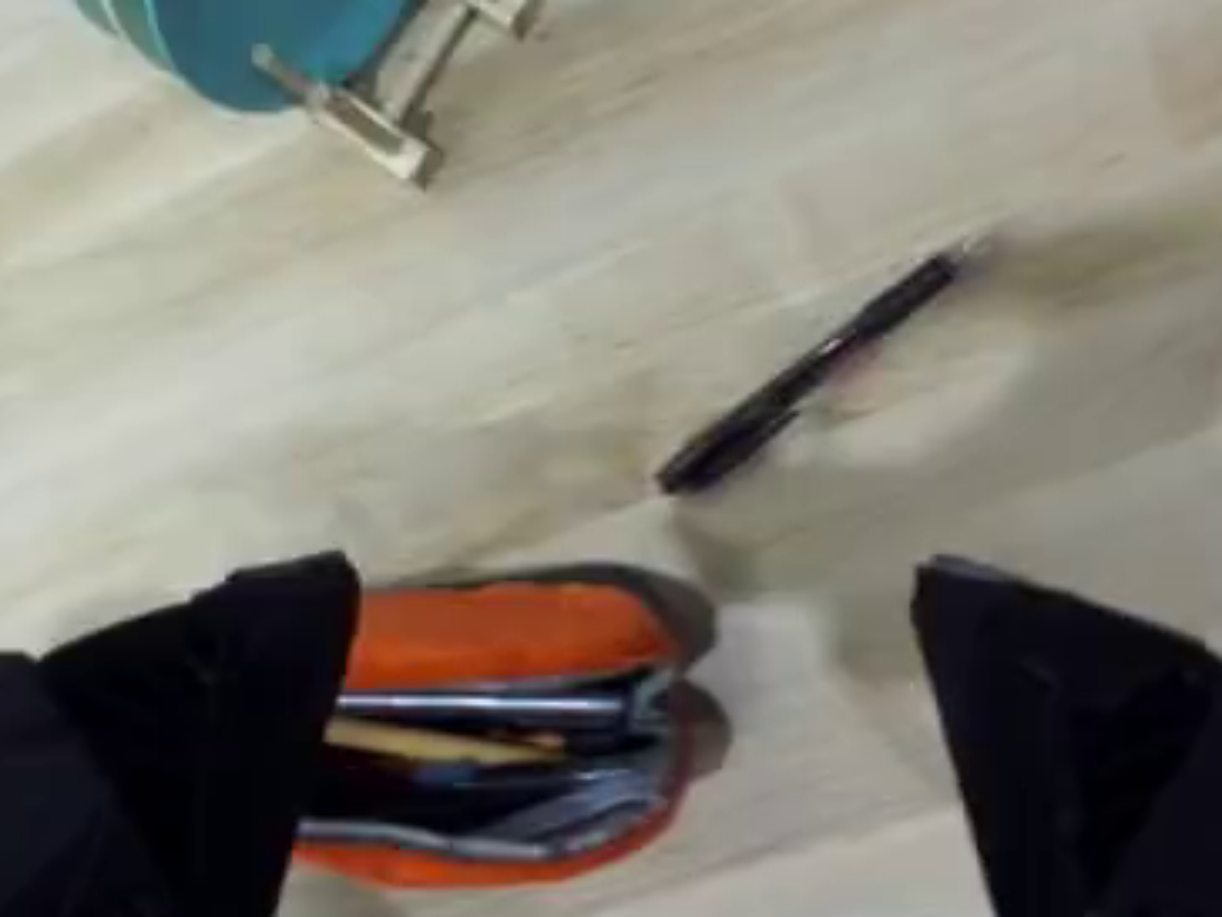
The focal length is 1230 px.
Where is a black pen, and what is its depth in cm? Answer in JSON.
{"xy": [723, 448], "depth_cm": 43.7}
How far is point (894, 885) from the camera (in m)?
0.430
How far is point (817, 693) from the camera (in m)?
0.436
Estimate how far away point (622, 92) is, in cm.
45.2
